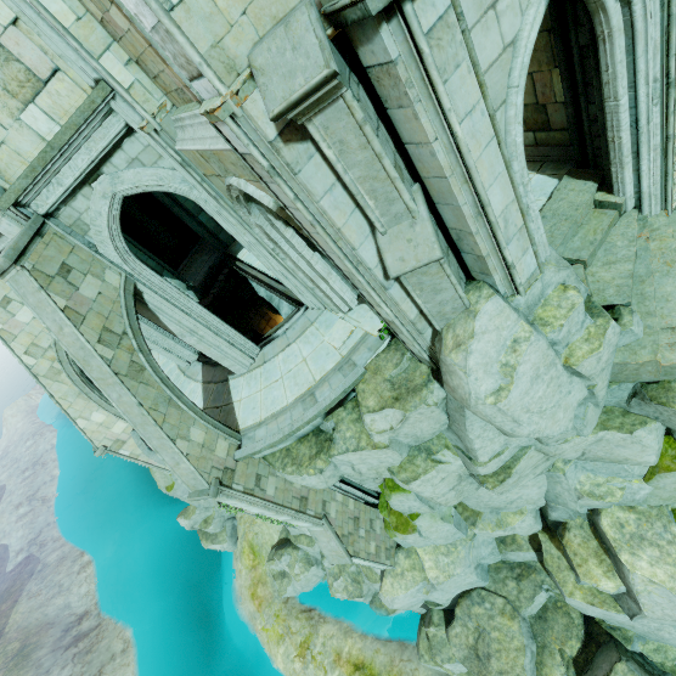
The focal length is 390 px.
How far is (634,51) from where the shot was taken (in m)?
6.17

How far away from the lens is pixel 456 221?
552 centimetres

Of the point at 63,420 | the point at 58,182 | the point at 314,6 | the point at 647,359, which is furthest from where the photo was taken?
the point at 63,420

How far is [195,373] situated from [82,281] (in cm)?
626

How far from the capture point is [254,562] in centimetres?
2588

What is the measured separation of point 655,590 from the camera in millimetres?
9786

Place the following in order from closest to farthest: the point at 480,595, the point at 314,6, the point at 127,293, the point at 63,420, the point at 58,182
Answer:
the point at 314,6 → the point at 58,182 → the point at 127,293 → the point at 480,595 → the point at 63,420

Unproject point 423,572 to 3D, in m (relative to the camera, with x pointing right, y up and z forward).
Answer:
(3.44, -9.43, 15.21)

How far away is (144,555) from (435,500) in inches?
1387

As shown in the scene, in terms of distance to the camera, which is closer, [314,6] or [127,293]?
[314,6]

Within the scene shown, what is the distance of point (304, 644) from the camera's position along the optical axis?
21190 mm

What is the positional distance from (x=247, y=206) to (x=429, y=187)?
14.2ft

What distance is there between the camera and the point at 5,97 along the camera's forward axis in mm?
7119

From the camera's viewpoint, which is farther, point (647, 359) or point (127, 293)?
point (127, 293)

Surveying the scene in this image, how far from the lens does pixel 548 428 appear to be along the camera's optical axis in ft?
22.2

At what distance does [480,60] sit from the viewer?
4.52 metres

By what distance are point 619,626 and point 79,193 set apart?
19964 mm

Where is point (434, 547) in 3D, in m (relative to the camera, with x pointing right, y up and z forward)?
(3.65, -7.96, 14.38)

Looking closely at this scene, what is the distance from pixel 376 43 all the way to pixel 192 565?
40.1 meters

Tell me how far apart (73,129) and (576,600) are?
59.1 ft

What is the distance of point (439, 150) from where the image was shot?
15.1ft

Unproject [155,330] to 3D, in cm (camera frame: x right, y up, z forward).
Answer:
(-637, 24, 1352)

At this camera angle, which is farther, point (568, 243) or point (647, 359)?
point (568, 243)
